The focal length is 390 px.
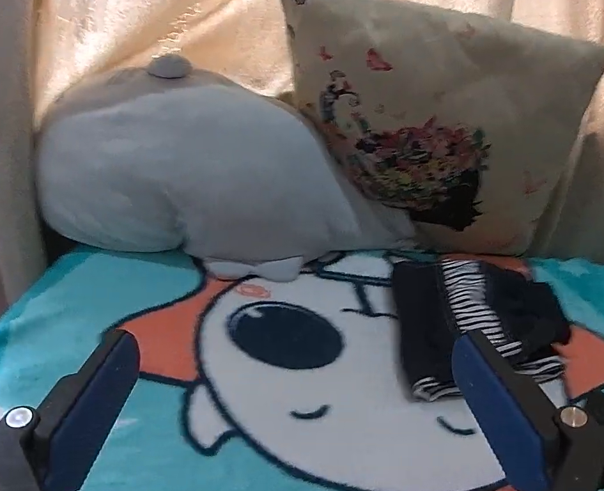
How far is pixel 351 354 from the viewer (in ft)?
1.07

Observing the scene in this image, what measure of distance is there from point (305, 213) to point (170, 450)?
0.27m

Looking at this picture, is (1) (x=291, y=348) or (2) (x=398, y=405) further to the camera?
(1) (x=291, y=348)

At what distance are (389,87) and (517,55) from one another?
140 mm

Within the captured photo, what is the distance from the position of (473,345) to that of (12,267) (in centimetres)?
48.9

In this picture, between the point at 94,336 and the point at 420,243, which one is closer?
the point at 94,336

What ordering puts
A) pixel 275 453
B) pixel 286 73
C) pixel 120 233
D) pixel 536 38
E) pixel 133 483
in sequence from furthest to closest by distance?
pixel 286 73 > pixel 120 233 > pixel 536 38 > pixel 275 453 > pixel 133 483

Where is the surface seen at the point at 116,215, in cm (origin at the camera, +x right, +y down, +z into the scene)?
(-20.1, -3.1, 39.1)

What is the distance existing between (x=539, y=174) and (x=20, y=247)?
24.43 inches

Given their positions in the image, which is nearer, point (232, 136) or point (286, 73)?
point (232, 136)

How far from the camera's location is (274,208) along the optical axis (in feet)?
1.29

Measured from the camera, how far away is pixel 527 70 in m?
0.32

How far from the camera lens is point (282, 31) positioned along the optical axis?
0.45 meters

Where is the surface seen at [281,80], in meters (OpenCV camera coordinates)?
(-0.025, -0.201, 0.449)

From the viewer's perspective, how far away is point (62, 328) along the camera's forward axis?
29.7 centimetres

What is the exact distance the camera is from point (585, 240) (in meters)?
0.50

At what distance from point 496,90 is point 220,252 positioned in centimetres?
33.4

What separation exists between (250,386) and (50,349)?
173 mm

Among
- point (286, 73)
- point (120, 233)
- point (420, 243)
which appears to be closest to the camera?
point (120, 233)

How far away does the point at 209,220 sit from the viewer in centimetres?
39.0

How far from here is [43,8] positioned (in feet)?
1.09

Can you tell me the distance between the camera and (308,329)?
35.1 centimetres

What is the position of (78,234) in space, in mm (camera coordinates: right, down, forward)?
(-263, -10, 410)
